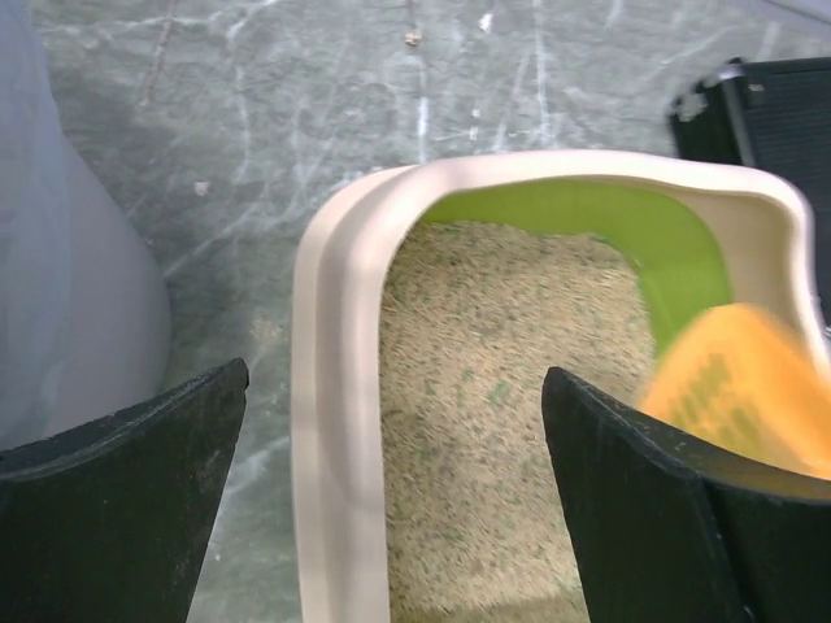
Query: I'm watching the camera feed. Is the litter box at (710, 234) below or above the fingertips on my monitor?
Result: The litter box at (710, 234) appears above the fingertips in the frame.
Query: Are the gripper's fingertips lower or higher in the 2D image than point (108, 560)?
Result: The gripper's fingertips are higher in the 2D image.
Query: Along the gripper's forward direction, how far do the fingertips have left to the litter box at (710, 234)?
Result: About 157mm, forward only.
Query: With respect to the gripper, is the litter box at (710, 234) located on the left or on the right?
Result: I'm going with right.
